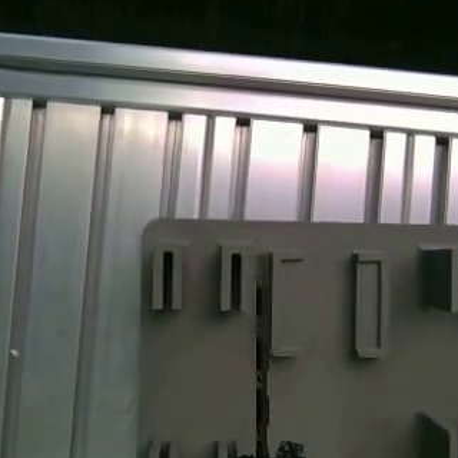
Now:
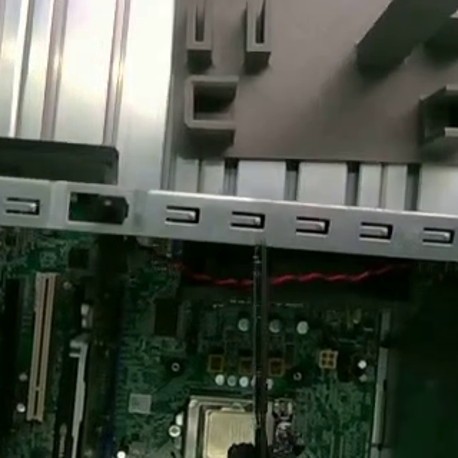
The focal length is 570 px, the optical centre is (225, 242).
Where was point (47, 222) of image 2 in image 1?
out of view
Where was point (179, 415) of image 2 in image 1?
out of view
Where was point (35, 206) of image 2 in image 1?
out of view
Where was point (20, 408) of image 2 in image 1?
out of view
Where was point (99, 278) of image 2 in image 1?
out of view
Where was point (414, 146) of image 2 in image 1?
out of view
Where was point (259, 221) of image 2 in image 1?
out of view
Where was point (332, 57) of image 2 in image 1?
out of view
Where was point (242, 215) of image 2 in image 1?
out of view
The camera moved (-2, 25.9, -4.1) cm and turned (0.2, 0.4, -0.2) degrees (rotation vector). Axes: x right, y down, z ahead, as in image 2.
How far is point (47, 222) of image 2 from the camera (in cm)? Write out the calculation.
Match in image 1: out of view, so can't triangulate
Depth ≈ 19.0 cm
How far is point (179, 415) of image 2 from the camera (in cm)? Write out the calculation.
Match in image 1: out of view, so can't triangulate
Depth ≈ 34.4 cm
